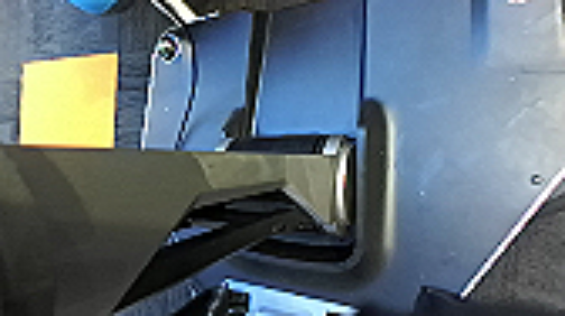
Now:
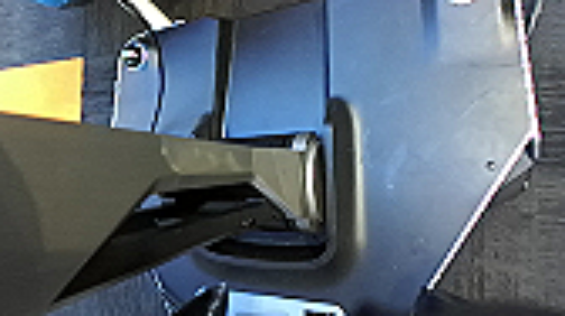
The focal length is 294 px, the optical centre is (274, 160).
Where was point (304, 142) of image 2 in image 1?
[337, 145]
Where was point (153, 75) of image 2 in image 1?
[186, 68]
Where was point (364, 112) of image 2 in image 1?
[400, 115]
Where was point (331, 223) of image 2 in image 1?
[358, 228]
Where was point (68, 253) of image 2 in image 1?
[122, 267]
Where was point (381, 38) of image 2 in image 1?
[423, 38]
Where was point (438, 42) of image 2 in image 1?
[486, 44]
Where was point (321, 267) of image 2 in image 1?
[347, 270]
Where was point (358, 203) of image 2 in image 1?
[388, 209]
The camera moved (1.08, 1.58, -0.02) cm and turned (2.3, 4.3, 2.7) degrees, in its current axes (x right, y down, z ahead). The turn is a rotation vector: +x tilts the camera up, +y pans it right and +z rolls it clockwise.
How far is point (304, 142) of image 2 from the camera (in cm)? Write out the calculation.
Match in image 1: (337, 145)
Lens distortion: small
Without the rotation = (337, 145) rotated by (-2.3, -4.3, -2.7) degrees = (314, 155)
Parallax in y = 155 - 142 = 13 px
Pixels from centre = 155 - 160 = -5 px
Depth = (focal length * move down - pixels from centre * move ahead) / parallax = (294 * 1.58 - (-5) * (-0.02)) / 13 = (464.52 - 0.1) / 13 = 464.42 / 13 = 35.7 cm
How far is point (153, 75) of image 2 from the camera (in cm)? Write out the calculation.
Match in image 1: (186, 68)
Lens distortion: small
Without the rotation = (186, 68) rotated by (-2.3, -4.3, -2.7) degrees = (158, 83)
Parallax in y = 83 - 75 = 8 px, too small to triangulate
Estimated depth: about 54.5 cm
